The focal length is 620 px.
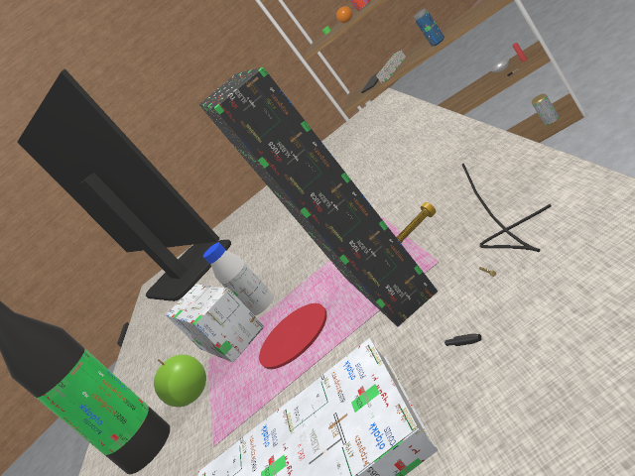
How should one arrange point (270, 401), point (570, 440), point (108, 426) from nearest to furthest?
point (570, 440), point (270, 401), point (108, 426)

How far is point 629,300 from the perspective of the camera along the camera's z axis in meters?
0.454

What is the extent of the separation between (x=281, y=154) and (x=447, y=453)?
28.6cm

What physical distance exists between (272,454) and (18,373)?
332 mm

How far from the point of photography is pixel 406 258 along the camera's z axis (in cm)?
61.0

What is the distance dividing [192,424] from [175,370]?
7.1cm

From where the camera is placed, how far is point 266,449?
1.836 ft

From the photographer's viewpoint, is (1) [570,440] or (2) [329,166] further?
(2) [329,166]

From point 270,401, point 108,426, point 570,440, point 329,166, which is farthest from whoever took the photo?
point 108,426

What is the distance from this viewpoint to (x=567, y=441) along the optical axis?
39.7 centimetres

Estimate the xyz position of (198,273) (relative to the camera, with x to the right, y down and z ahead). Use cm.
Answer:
(-23.5, 7.0, 121.8)

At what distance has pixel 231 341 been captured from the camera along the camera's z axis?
81.4cm

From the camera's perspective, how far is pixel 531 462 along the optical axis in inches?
15.83

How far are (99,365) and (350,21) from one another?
6.708 feet

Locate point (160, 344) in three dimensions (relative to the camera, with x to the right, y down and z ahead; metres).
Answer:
(-0.273, 0.185, 1.068)

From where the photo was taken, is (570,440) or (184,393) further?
(184,393)

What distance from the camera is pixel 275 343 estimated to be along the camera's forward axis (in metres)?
0.769

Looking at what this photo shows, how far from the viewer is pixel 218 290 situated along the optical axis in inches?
32.80

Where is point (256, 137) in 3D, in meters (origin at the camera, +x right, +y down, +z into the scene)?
(-0.054, -0.089, 0.546)

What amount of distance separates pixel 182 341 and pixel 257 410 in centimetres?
36.4

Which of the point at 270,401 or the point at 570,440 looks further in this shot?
the point at 270,401

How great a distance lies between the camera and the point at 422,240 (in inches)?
29.08

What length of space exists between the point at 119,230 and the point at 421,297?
97.7cm
